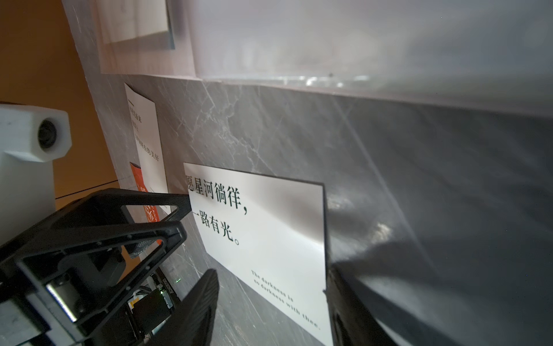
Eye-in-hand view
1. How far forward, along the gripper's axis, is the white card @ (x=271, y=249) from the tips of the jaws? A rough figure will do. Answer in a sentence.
That'd be 28 millimeters.
